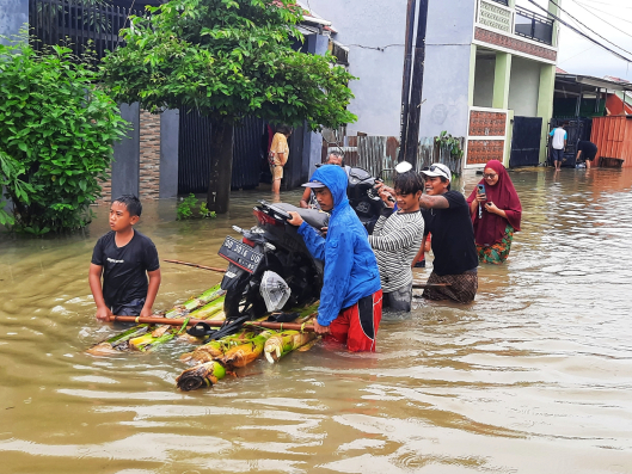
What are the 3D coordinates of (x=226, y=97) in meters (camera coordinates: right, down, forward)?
(-1.31, -2.04, 10.38)

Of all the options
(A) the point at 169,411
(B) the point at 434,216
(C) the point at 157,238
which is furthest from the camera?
(C) the point at 157,238

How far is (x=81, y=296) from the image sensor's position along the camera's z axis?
6667mm

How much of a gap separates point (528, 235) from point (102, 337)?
7999 millimetres

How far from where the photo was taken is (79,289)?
6.93m

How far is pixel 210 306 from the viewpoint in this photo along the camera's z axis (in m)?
5.79

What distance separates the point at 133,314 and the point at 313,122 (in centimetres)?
633

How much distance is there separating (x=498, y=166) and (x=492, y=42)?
17.7 m

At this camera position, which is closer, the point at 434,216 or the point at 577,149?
the point at 434,216

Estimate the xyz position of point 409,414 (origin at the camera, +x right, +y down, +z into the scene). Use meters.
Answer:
(0.52, 1.00, 4.01)

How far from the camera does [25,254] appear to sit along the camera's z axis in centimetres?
833

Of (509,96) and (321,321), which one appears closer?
(321,321)

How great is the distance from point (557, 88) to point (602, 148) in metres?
3.93

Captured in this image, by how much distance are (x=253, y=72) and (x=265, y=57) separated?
35cm

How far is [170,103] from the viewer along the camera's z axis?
10.8 meters

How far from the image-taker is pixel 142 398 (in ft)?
13.4

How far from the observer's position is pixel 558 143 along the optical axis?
92.2 feet

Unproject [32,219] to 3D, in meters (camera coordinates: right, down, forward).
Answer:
(-3.78, -0.24, 9.43)

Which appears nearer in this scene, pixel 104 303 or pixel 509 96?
pixel 104 303

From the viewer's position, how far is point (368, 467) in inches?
131

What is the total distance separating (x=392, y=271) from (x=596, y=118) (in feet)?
93.5

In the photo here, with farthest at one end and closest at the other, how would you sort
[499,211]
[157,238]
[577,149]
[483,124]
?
[577,149] > [483,124] > [157,238] > [499,211]

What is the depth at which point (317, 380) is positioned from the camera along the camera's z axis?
179 inches
